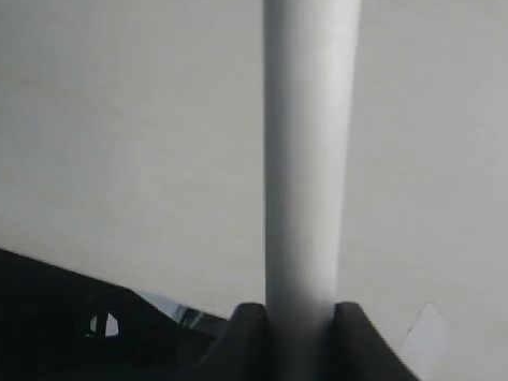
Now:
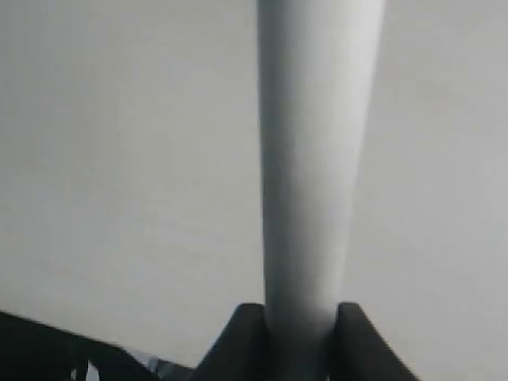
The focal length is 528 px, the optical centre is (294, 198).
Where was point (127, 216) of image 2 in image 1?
[147, 153]
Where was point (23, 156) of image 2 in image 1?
[34, 84]
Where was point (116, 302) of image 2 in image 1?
[137, 249]
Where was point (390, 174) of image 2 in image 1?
[439, 104]
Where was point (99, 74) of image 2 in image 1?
out of view
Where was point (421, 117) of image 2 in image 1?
[477, 36]
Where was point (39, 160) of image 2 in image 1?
[51, 89]
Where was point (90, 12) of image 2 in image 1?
out of view
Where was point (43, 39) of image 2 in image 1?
out of view
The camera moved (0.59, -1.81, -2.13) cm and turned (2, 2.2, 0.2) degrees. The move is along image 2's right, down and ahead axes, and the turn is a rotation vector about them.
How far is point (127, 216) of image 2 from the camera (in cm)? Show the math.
Match in image 1: (147, 153)
Lens distortion: small
With the camera's turn undone = (147, 153) rotated by (-2, -2.2, -0.2) degrees = (125, 172)
Shift in y = 172 - 216 = -44 px
Pixels from centre = 172 - 198 = -26 px
Depth = (focal length * move down - pixels from centre * move ahead) / shift = (528 * (-1.81) - (-26) * (-2.13)) / (-44) = (-955.68 - 55.38) / (-44) = -1011.06 / (-44) = 23.0 cm
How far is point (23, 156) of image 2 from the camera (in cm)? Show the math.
Match in image 1: (34, 84)
Lens distortion: small
With the camera's turn undone = (34, 84) rotated by (-2, -2.2, -0.2) degrees = (10, 102)
Shift in y = 102 - 156 = -54 px
Pixels from centre = 102 - 198 = -96 px
Depth = (focal length * move down - pixels from centre * move ahead) / shift = (528 * (-1.81) - (-96) * (-2.13)) / (-54) = (-955.68 - 204.48) / (-54) = -1160.16 / (-54) = 21.5 cm
